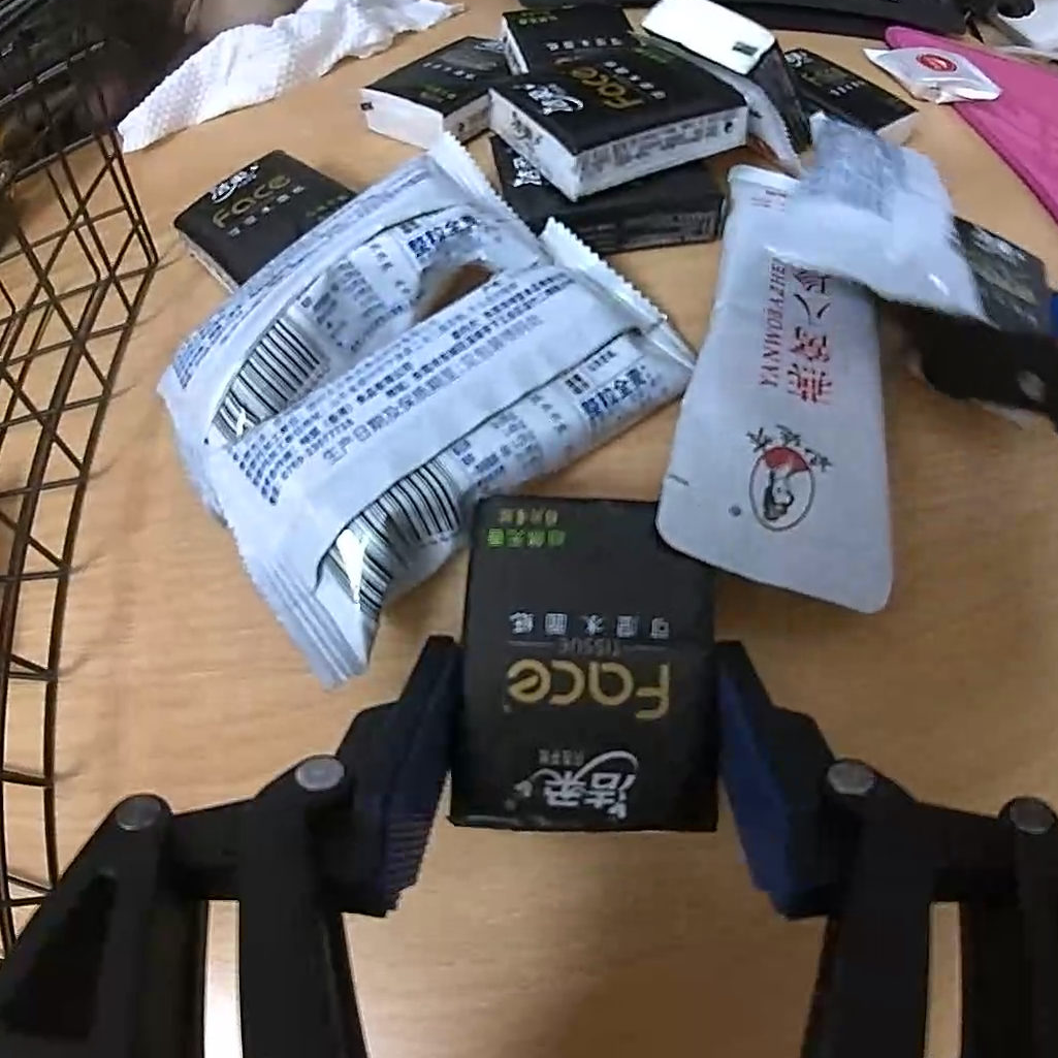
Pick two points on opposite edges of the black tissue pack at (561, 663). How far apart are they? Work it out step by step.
True size ≈ 4.5 cm
Edge pixels: (462, 662), (716, 667)
Apparent size = sqrt((716 - 462)^2 + (667 - 662)^2) = 254 px
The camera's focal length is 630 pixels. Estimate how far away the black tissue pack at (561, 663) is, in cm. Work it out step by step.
Distance from the camera = focal length * true size / apparent size = 630 * 4.5 / 254 = 11.2 cm
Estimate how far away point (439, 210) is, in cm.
14.4
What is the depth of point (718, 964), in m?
0.098
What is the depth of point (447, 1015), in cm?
9.3
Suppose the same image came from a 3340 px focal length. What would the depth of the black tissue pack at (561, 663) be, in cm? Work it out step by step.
Distance from the camera = focal length * true size / apparent size = 3340 * 4.5 / 254 = 59.2 cm
